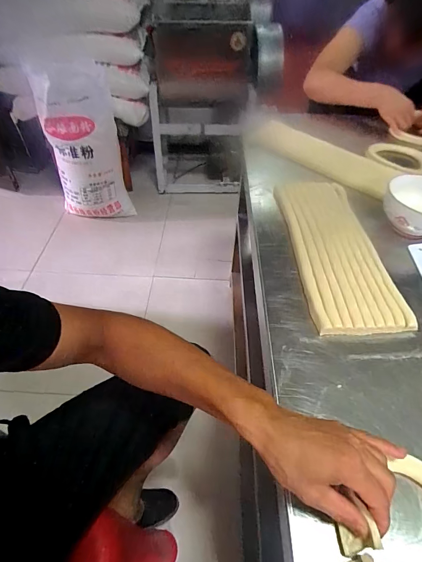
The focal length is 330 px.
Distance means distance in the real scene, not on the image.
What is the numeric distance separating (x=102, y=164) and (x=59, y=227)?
22.32 inches

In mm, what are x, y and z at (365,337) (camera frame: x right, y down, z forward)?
(228, 84, 486)

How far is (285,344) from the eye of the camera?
1.548 feet

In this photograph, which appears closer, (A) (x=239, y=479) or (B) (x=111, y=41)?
(A) (x=239, y=479)

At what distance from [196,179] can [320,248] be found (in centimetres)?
172.7

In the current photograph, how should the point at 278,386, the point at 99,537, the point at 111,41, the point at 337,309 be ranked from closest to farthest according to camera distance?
the point at 278,386, the point at 337,309, the point at 99,537, the point at 111,41

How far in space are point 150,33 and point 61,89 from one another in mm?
521

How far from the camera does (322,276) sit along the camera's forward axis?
0.55 metres

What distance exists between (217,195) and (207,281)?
820 millimetres

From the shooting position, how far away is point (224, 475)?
3.469 feet

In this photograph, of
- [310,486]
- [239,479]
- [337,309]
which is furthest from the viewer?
[239,479]

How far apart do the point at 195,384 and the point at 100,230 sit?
182.1cm

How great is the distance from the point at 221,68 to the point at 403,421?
1900 millimetres

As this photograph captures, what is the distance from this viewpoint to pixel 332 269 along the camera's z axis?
21.59 inches

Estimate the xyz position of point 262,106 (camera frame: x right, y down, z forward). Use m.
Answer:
(0.274, -0.928, 1.752)

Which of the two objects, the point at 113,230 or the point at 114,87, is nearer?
the point at 114,87

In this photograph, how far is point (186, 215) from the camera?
2268 mm

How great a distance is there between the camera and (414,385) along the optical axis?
43.7 centimetres

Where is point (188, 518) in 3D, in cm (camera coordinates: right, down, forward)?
(-7.1, 73.3, 101.4)

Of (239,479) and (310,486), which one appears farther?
(239,479)

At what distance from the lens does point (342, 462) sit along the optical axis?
293mm

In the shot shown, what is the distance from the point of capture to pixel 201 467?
107.6cm

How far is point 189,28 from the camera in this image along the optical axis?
61.62 inches
